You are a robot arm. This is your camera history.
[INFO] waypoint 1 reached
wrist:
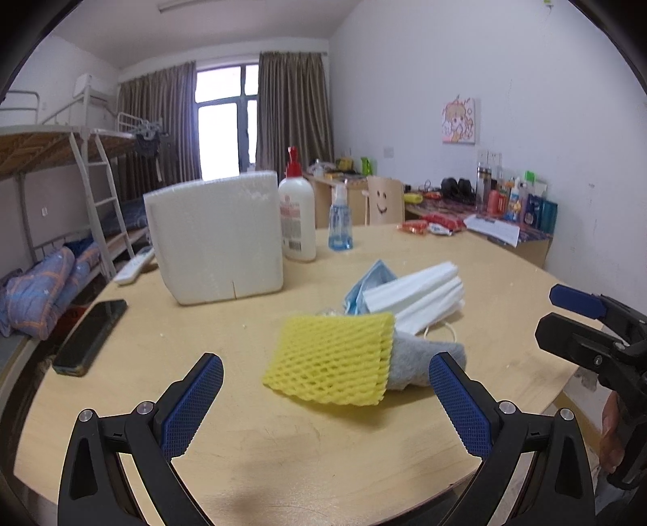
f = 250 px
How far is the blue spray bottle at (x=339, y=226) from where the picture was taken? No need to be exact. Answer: 467 mm.
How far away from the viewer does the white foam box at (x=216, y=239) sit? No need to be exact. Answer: 280 mm.
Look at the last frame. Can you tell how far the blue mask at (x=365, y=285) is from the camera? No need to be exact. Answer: 293 mm.
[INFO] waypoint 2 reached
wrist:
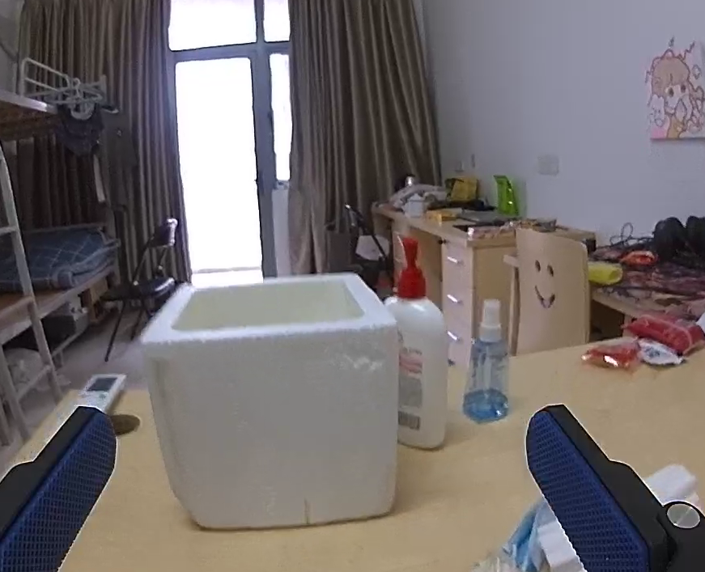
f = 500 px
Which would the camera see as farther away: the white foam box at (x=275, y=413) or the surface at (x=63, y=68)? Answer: The surface at (x=63, y=68).
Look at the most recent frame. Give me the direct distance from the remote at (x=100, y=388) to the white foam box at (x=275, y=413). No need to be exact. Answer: 346 mm.
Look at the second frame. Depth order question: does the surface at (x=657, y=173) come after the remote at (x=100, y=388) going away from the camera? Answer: Yes.
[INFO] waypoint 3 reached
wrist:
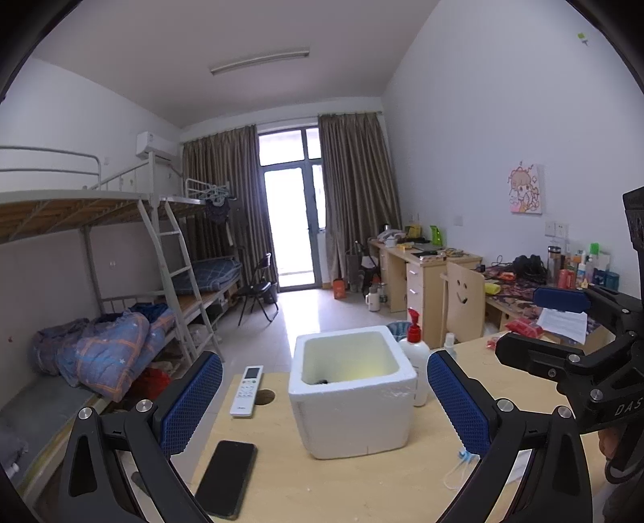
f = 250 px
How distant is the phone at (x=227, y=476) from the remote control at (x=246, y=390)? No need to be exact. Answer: 236 mm.
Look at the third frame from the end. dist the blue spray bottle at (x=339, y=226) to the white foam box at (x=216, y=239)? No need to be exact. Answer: 252 mm.
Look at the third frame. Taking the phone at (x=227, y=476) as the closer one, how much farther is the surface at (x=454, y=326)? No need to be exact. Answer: 939 mm.
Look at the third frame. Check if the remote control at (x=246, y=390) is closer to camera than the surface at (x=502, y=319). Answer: Yes.
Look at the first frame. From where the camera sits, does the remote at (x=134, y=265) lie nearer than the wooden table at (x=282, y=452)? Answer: No.
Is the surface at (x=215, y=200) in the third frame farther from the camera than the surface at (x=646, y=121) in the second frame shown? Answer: Yes.
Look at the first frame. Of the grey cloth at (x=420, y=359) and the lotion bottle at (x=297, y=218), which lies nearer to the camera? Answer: The grey cloth.
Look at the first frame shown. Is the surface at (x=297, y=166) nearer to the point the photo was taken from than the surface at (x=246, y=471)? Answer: No.
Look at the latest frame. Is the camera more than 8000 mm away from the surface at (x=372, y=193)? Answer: No.
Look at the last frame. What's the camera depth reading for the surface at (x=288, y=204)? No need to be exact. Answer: 3692 mm.
